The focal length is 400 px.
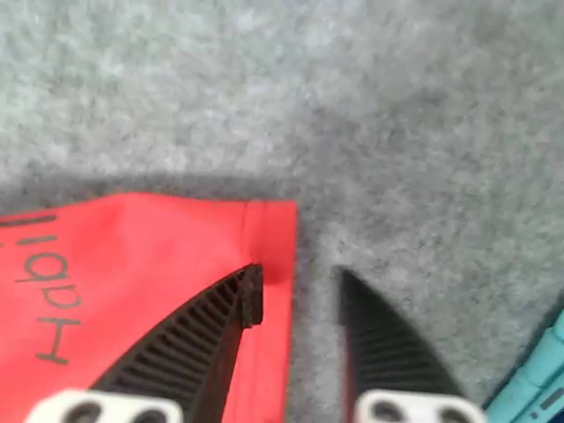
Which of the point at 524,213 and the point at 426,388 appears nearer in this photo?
the point at 426,388

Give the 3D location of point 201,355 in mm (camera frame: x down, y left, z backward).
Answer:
(33, 20, -90)

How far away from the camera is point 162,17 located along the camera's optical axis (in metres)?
0.124

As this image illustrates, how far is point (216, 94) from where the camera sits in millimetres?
131

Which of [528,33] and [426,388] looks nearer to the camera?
[426,388]

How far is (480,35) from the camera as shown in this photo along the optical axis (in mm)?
126

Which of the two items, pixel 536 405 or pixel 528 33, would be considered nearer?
pixel 528 33

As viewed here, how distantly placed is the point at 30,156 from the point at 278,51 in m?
0.091

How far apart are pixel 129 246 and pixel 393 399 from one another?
9.8 cm

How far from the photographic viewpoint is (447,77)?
0.426 feet

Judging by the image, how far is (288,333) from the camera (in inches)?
5.94

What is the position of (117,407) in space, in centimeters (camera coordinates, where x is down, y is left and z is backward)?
(3.4, 3.0, -7.0)

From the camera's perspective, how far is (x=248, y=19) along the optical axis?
124mm

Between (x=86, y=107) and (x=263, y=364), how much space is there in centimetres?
11.0

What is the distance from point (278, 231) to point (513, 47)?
97 millimetres

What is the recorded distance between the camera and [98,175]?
13.9cm

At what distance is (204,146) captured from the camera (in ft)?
0.447

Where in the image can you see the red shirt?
(132,265)
